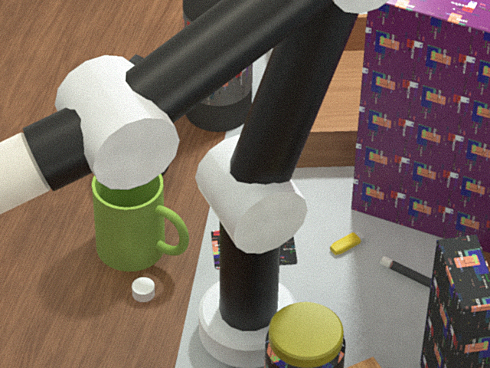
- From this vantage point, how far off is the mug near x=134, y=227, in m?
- 1.74 m
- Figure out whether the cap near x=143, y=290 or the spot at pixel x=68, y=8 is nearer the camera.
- the cap near x=143, y=290
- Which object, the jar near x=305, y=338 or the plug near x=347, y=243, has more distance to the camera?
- the plug
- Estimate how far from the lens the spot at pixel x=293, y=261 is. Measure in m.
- 1.80 m
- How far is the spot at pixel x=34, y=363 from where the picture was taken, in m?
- 1.70 m
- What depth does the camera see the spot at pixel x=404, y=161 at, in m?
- 1.77 m
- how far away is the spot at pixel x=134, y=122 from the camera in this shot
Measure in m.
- 1.36 m
